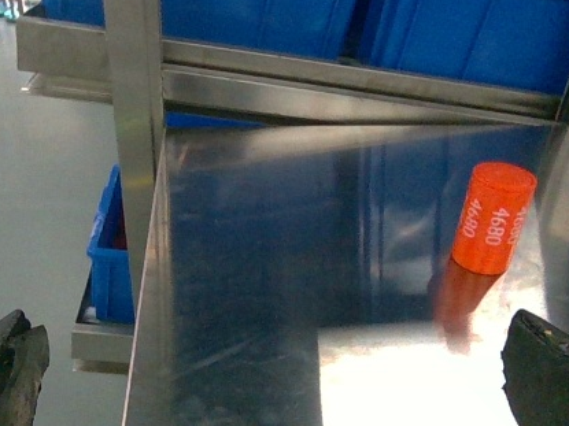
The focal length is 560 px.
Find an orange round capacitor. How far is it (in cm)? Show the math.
Pixel: (501, 186)
Edge pixels: (476, 271), (509, 164)
Apparent span = sqrt((509 - 476)**2 + (271 - 164)**2) = 112 px
Real span ~ 9.2 cm
Distance = focal length * real span / apparent span = 560 * 9.2 / 112 = 46.0 cm
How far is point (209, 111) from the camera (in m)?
0.759
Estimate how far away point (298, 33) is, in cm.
82.2
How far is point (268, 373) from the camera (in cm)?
36.7
